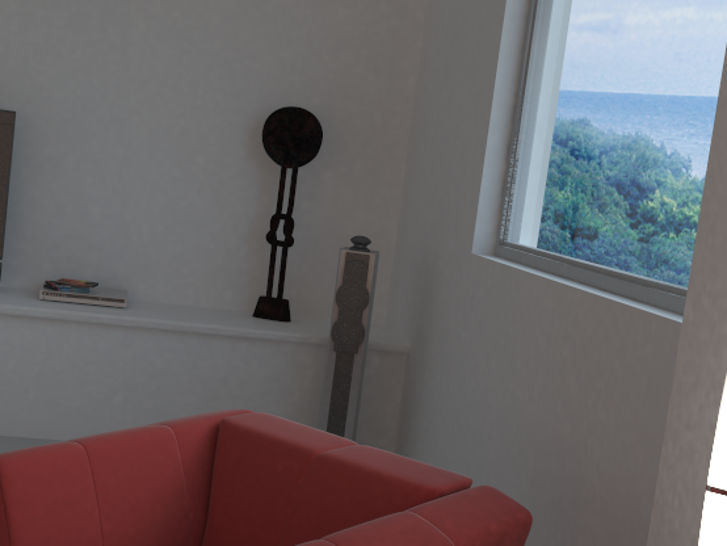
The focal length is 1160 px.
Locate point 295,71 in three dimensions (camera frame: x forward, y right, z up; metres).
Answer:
(6.31, -0.37, 1.09)

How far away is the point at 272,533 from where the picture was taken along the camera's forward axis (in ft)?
10.1

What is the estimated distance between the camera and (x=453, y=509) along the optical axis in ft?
9.16

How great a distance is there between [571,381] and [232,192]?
2993 millimetres

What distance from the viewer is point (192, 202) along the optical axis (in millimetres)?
6288

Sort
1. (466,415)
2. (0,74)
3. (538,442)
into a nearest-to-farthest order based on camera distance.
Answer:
(538,442) → (466,415) → (0,74)

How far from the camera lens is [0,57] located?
6.02 metres

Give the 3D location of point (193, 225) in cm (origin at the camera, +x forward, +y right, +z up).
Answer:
(630, -92, 26)

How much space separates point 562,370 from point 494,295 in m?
0.85

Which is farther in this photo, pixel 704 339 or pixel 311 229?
pixel 311 229

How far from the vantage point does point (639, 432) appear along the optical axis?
3.26 metres

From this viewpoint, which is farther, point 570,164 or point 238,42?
point 238,42

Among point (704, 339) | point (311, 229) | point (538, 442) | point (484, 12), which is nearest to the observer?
point (704, 339)

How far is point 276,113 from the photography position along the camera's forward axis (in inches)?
241

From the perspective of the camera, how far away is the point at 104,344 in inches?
224

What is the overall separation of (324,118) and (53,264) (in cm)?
166

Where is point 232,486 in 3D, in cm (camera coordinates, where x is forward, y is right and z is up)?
(321, -36, -59)

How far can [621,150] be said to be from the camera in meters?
3.93

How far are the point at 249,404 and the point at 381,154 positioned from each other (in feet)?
5.24

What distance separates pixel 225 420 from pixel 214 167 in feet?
10.2

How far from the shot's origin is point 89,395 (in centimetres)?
570

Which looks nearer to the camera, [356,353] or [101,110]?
[356,353]

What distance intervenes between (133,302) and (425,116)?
6.02ft
